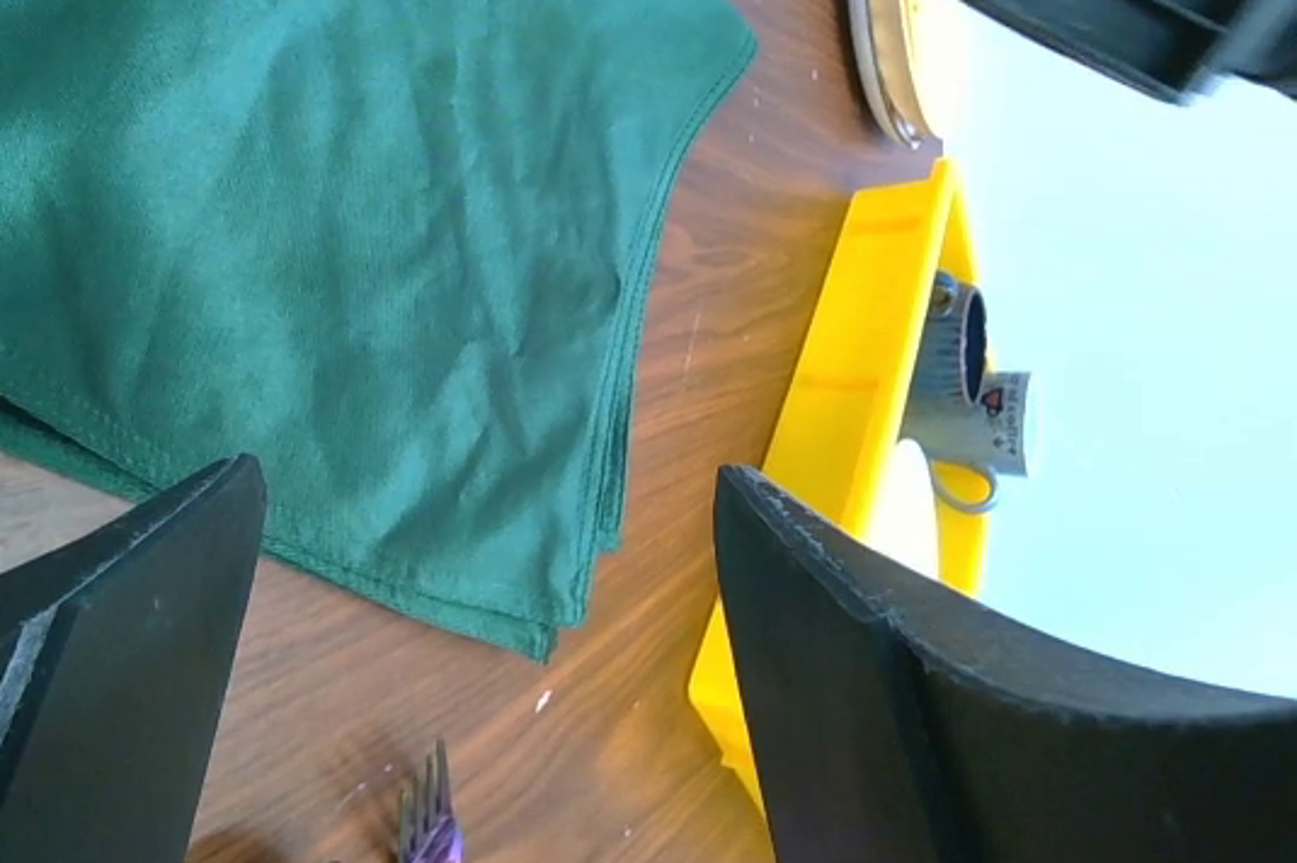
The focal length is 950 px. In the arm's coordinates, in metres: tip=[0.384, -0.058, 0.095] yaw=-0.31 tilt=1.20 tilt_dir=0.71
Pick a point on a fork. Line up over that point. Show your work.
Fork: pixel (427, 827)
Where the gripper would land: (175, 458)
Error right in the picture ≈ 0.087 m
Error up in the picture ≈ -0.107 m
Picture right, in the arm's axes = (cos(yaw), sin(yaw)) = (cos(-0.31), sin(-0.31)) = (0.952, -0.305)
Picture up, in the arm's axes = (-sin(yaw), cos(yaw)) = (0.305, 0.952)
Move = error right × picture right + error up × picture up = 0.087 × (0.952, -0.305) + (-0.107) × (0.305, 0.952) = (0.050, -0.128) m
Target = tip + move = (0.384, -0.058) + (0.050, -0.128) = (0.434, -0.186) m
Distance to move = √(0.050² + (-0.128)²) = 0.137 m
Already lined up (within 0.02 m)? 0.137 ≥ 0.02, so no
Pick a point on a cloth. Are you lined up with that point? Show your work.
Cloth: pixel (287, 69)
Where the gripper would land: (175, 458)
Error right in the picture ≈ 0.025 m
Error up in the picture ≈ 0.090 m
Picture right, in the arm's axes = (cos(yaw), sin(yaw)) = (cos(-0.31), sin(-0.31)) = (0.952, -0.305)
Picture up, in the arm's axes = (-sin(yaw), cos(yaw)) = (0.305, 0.952)
Move = error right × picture right + error up × picture up = 0.025 × (0.952, -0.305) + 0.090 × (0.305, 0.952) = (0.051, 0.078) m
Target = tip + move = (0.384, -0.058) + (0.051, 0.078) = (0.435, 0.020) m
Distance to move = √(0.051² + 0.078²) = 0.093 m
Lined up (within 0.02 m)? 0.093 ≥ 0.02, so no
